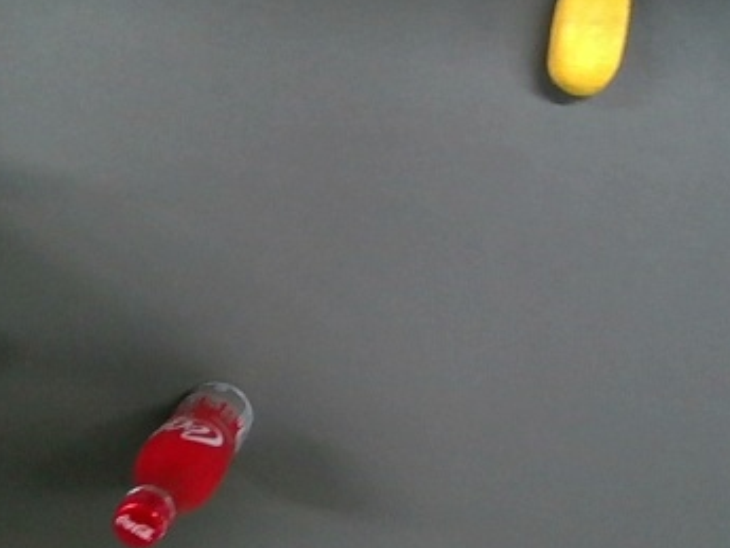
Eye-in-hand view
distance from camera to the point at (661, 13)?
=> 560 millimetres
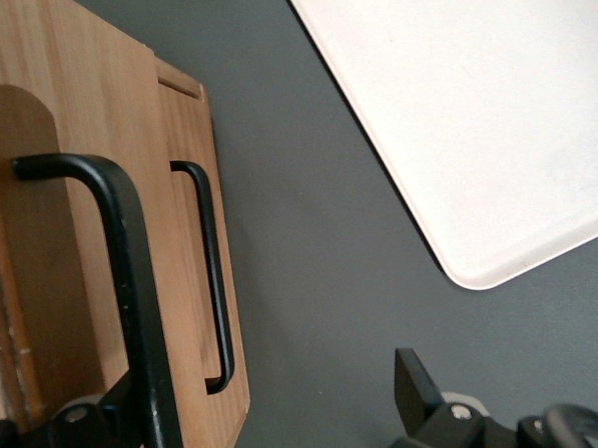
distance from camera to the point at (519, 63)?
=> 335 millimetres
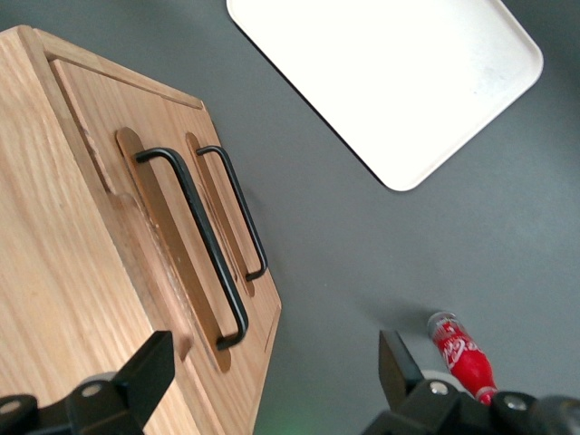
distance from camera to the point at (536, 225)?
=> 519 millimetres
